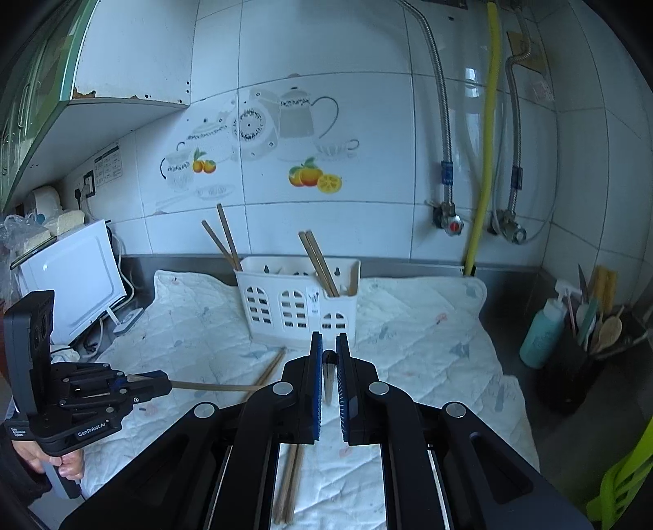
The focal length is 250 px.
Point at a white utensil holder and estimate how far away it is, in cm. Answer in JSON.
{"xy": [286, 304], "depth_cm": 38.3}
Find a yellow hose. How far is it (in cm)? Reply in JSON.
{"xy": [488, 173], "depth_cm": 33.8}
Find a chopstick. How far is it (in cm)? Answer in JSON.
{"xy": [220, 212], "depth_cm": 33.4}
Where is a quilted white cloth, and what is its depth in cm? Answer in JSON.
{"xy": [423, 335], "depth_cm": 43.2}
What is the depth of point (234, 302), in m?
0.540
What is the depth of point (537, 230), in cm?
38.5
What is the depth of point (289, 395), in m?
0.074
